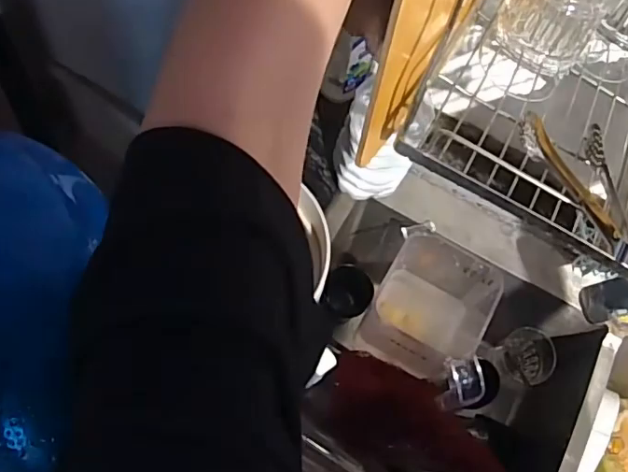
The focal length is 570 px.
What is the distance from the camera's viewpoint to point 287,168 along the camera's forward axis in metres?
0.213

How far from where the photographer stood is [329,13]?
20.5cm

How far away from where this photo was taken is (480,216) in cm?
73.4

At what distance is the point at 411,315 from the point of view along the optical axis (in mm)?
817

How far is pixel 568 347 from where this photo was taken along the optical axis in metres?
0.759

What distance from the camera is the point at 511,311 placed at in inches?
32.54

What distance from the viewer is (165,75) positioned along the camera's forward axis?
0.598 ft

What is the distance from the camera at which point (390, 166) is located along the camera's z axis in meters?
0.652
